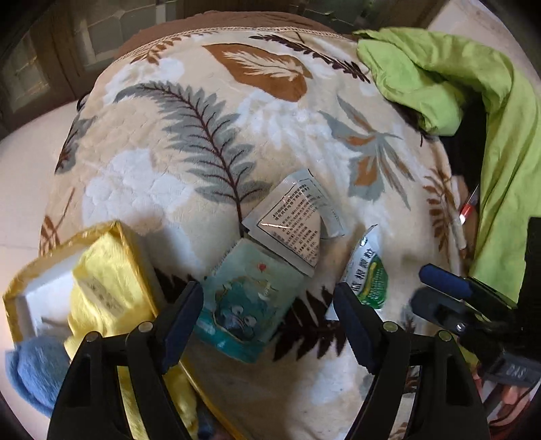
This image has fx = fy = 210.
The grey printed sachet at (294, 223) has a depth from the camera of 15 centimetres.
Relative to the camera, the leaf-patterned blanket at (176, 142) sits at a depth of 16 centimetres.
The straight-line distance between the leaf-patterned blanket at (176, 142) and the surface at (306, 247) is 14 centimetres.
